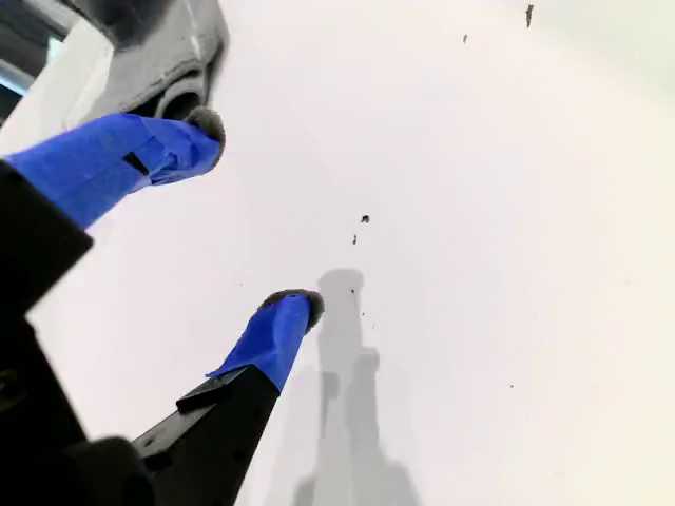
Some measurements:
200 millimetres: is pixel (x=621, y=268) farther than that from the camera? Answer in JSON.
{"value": false}

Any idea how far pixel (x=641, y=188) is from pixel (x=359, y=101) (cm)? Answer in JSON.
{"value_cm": 11.5}

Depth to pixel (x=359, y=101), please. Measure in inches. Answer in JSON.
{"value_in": 7.9}

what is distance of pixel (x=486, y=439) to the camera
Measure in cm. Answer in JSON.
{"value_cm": 12.2}

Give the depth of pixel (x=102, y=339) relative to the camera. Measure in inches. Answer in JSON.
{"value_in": 10.0}

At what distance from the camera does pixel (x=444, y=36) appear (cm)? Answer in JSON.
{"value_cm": 18.2}

